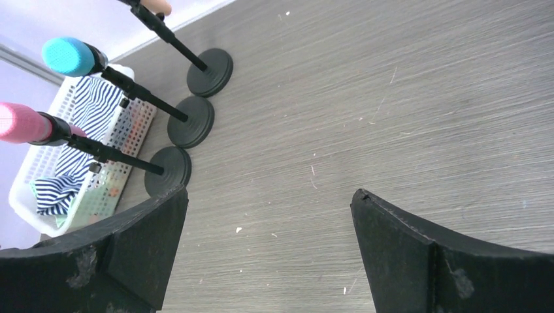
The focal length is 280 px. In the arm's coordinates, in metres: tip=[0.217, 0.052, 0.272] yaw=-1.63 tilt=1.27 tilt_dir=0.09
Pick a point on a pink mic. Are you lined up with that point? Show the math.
Pink mic: at (29, 126)
Where the gripper would land if lowered vertically: (359, 235)
Gap right in the image ≈ -0.295 m
Gap up in the image ≈ 0.108 m
Image right, in the arm's axes = (cos(yaw), sin(yaw)) = (cos(-1.63), sin(-1.63)) = (-0.059, -0.998)
Image up, in the arm's axes = (-sin(yaw), cos(yaw)) = (0.998, -0.059)
Move = gap right · image right + gap up · image up = -0.295 · (-0.059, -0.998) + 0.108 · (0.998, -0.059) = (0.125, 0.288) m
Target = tip + move = (0.217, 0.052) + (0.125, 0.288) = (0.342, 0.340) m
Length of the move = √(0.125² + 0.288²) = 0.314 m
Lined up (within 0.02 m)? 0.314 ≥ 0.02, so no
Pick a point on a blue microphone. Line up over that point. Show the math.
Blue microphone: at (74, 59)
Where the gripper would land if lowered vertically: (359, 235)
Gap right in the image ≈ -0.234 m
Gap up in the image ≈ 0.174 m
Image right, in the arm's axes = (cos(yaw), sin(yaw)) = (cos(-1.63), sin(-1.63)) = (-0.059, -0.998)
Image up, in the arm's axes = (-sin(yaw), cos(yaw)) = (0.998, -0.059)
Move = gap right · image right + gap up · image up = -0.234 · (-0.059, -0.998) + 0.174 · (0.998, -0.059) = (0.187, 0.223) m
Target = tip + move = (0.217, 0.052) + (0.187, 0.223) = (0.404, 0.275) m
Length of the move = √(0.187² + 0.223²) = 0.291 m
Lined up to begin with (within 0.02 m)? 0.291 ≥ 0.02, so no
